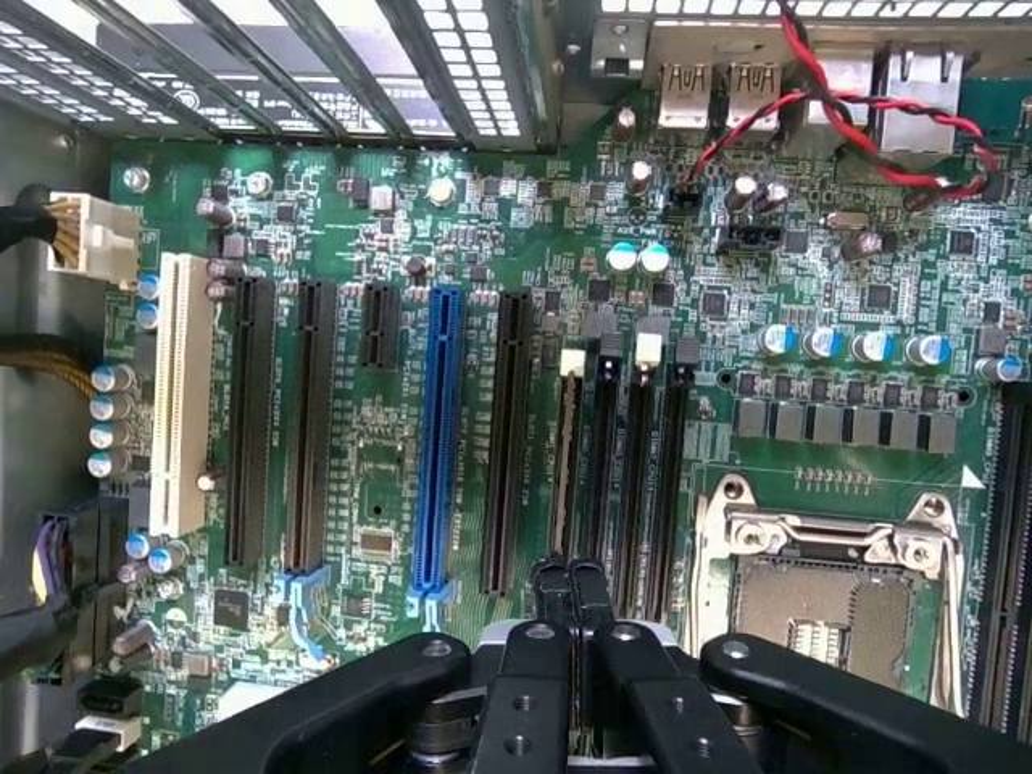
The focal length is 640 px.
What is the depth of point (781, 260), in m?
0.18
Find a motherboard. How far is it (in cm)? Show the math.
Pixel: (428, 371)
Endpoints: (126, 434), (1003, 395)
Apparent span = √((1003 - 126)² + (434 - 395)²) = 878 px
Actual span ≈ 26.6 cm
Distance = focal length · actual span / apparent span = 640 · 26.6 / 878 = 19.4 cm
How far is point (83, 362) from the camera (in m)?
0.20
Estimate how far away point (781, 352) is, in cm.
17.5
